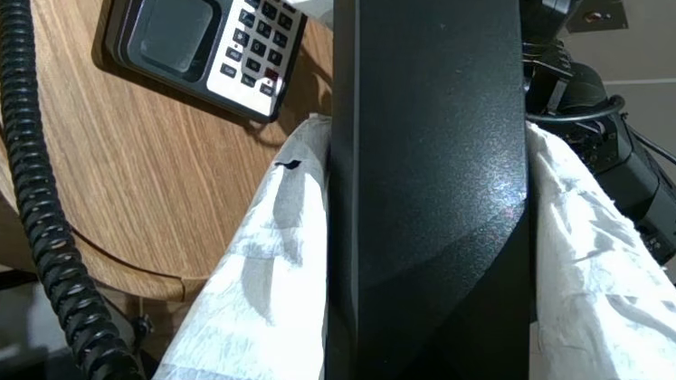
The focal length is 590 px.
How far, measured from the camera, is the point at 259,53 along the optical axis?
1.497 feet

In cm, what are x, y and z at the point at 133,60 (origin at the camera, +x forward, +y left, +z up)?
(37.4, 12.8, 8.2)

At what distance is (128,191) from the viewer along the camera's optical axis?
0.412 metres

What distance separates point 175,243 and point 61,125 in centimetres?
12.1

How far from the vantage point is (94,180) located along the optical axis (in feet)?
1.276

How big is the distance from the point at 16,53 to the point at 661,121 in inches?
37.45

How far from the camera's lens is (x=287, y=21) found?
1.549 feet

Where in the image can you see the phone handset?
(423, 17)

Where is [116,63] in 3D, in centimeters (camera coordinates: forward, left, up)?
(39.6, 14.7, 8.4)

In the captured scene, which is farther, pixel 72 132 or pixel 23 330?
pixel 23 330

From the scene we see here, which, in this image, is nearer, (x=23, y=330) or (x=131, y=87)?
(x=131, y=87)

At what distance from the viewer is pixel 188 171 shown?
0.455m

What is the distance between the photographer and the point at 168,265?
440 millimetres

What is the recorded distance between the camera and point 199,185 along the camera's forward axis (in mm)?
463

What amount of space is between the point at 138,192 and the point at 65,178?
56mm

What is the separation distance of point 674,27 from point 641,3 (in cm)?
7.9

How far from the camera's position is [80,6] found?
0.374 metres
